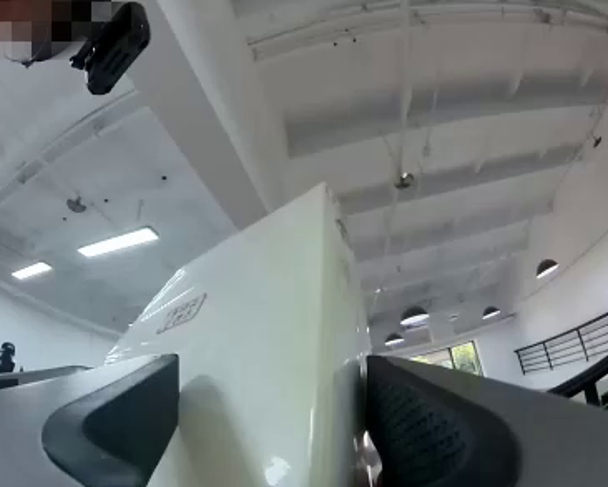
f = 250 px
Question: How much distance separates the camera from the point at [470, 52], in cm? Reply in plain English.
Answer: The camera sees the point at [470, 52] at a depth of 198 centimeters.

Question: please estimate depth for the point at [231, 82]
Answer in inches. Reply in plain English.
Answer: Relative to the camera, the point at [231, 82] sits at a depth of 43 inches.

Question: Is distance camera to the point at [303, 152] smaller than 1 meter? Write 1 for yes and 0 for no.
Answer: 0

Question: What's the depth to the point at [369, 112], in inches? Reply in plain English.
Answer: From where the picture was taken, the point at [369, 112] is about 98 inches away.

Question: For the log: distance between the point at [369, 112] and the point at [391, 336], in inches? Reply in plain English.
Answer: Measured in 3D, the distance from the point at [369, 112] to the point at [391, 336] is 219 inches.

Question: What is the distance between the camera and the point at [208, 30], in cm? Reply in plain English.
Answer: Looking through the camera, the point at [208, 30] is about 86 centimeters away.

